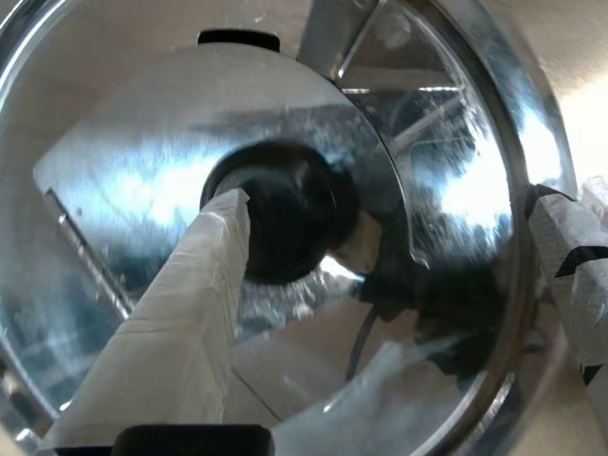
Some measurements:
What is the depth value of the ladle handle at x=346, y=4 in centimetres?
14.3 cm
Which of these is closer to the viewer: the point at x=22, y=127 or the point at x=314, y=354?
The point at x=314, y=354
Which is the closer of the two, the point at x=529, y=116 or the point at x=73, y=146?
The point at x=529, y=116
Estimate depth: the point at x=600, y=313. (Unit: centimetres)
6.5 cm
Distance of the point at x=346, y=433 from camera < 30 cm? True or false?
True
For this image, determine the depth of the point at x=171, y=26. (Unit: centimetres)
16.2 cm
